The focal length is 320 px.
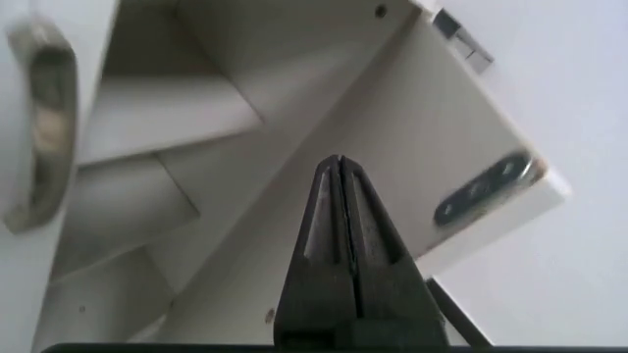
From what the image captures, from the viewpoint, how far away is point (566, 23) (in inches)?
20.91
